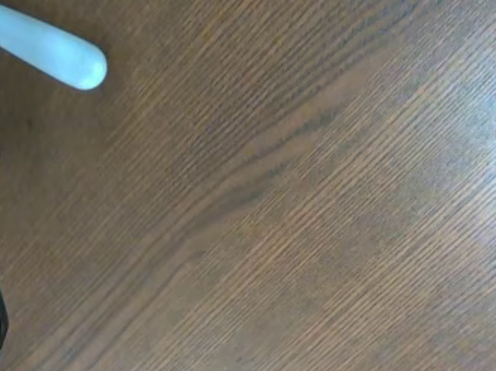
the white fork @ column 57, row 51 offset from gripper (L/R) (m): left 0.08
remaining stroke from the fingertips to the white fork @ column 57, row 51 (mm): 146
